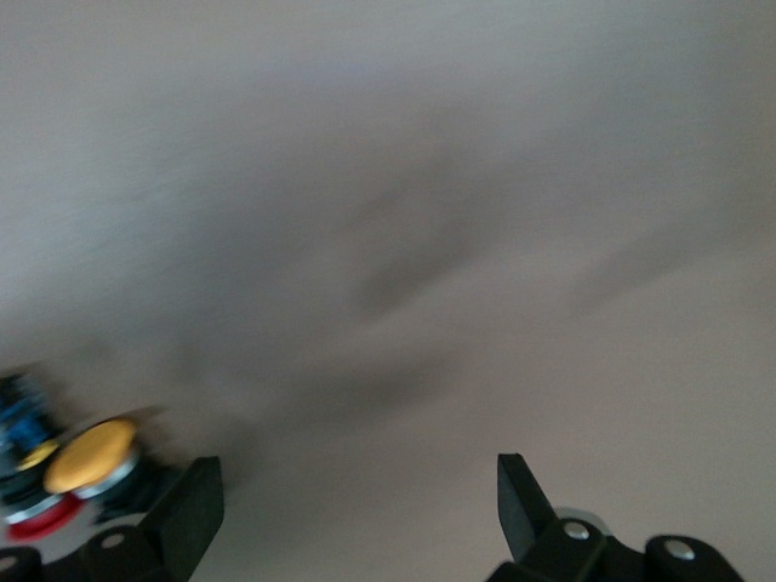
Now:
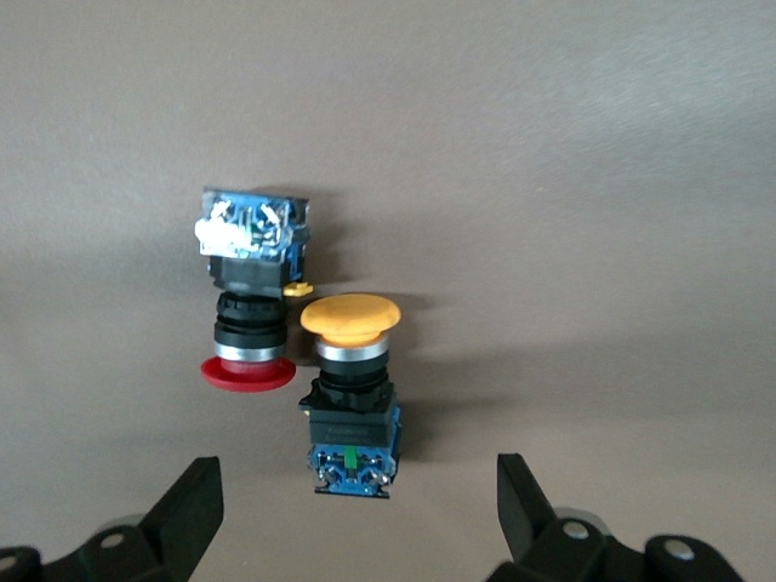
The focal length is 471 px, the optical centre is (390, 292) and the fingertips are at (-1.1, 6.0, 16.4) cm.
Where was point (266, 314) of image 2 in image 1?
[27, 481]
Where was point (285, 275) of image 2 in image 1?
[18, 454]
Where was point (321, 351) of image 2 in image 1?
[77, 494]
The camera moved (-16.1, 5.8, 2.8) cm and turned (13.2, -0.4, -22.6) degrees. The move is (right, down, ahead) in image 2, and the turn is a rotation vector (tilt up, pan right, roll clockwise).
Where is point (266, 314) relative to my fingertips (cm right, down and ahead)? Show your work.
Match in image 1: (27, 481)
Lens distortion: small
Without the rotation = (27, 481) rotated by (-13.2, 0.4, 22.6) degrees = (-70, 440)
Shift in x = -70 - 266 = -336 px
Pixels from centre = -70 - 390 = -460 px
Depth = (focal length * move right - pixels from centre * move ahead) / shift = (471 * (-16.1) - (-460) * 2.8) / (-336) = (-7583.1 - (-1288)) / (-336) = -6295.1 / (-336) = 18.7 cm
Right of the camera = (x - centre x) * depth / focal length = (266 - 390) * 18.7 / 471 = -4.9 cm
Down from the camera = (y - centre y) * depth / focal length = (314 - 292) * 18.7 / 471 = 0.9 cm
Offset = (right, down, depth) - fingertips = (-4.9, 0.9, 18.7) - (-1.1, 6.0, 16.4) = (-3.8, -5.1, 2.3) cm
Between the fingers? no
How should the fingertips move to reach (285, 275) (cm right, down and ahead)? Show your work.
Match in image 1: (18, 454)
Lens distortion: small
Without the rotation = (18, 454) rotated by (-13.2, 0.4, 22.6) degrees = (-61, 409)
Shift in x = -61 - 285 = -346 px
Pixels from centre = -61 - 390 = -451 px
Depth = (focal length * move right - pixels from centre * move ahead) / shift = (471 * (-16.1) - (-451) * 2.8) / (-346) = (-7583.1 - (-1262.8)) / (-346) = -6320.3 / (-346) = 18.3 cm
Right of the camera = (x - centre x) * depth / focal length = (285 - 390) * 18.3 / 471 = -4.1 cm
Down from the camera = (y - centre y) * depth / focal length = (275 - 292) * 18.3 / 471 = -0.7 cm
Offset = (right, down, depth) - fingertips = (-4.1, -0.7, 18.3) - (-1.1, 6.0, 16.4) = (-3.0, -6.7, 1.9) cm
Between the fingers? no
